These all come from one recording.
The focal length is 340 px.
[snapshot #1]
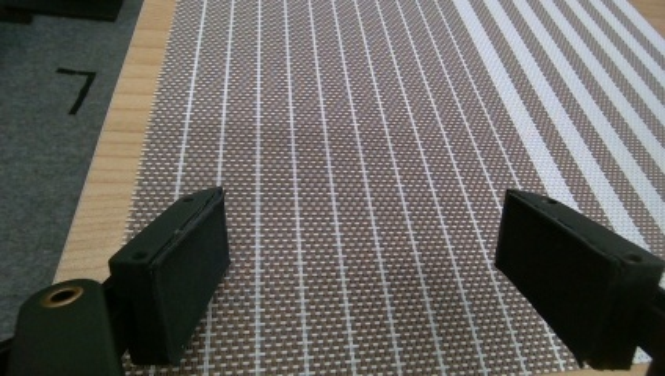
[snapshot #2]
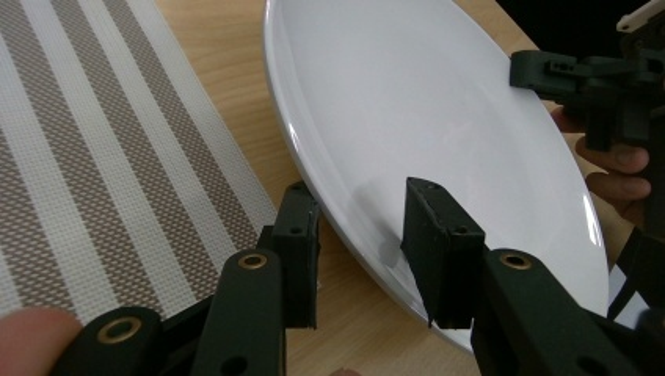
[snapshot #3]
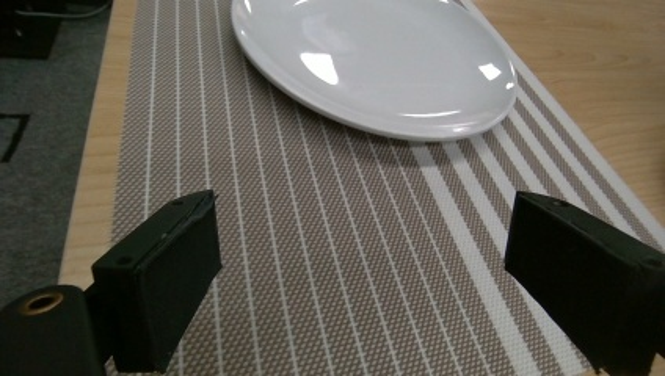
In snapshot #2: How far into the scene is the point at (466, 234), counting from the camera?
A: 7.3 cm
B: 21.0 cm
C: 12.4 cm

A

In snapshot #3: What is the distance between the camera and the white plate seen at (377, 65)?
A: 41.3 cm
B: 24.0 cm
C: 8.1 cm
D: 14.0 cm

B

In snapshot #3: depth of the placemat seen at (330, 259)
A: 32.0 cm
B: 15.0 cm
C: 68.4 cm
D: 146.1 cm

B

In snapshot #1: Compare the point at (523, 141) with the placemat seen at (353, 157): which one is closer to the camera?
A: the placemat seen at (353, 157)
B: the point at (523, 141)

A

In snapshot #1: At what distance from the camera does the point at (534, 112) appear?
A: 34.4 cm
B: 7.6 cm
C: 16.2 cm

C

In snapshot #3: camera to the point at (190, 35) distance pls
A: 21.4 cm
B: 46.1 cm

A

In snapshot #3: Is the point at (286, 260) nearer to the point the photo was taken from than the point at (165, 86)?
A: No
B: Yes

B

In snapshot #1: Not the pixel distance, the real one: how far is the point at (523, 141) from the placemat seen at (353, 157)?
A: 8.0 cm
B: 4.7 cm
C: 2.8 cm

A

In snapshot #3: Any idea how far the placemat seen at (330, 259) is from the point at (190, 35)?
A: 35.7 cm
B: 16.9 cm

B

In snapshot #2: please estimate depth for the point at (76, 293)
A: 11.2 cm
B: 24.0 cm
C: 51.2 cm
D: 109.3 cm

A

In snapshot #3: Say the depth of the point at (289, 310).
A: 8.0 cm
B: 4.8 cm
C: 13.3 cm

C

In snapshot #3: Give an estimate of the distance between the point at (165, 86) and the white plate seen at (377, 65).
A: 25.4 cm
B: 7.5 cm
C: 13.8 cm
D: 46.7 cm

C

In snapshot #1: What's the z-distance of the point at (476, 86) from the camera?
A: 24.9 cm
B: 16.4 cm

B

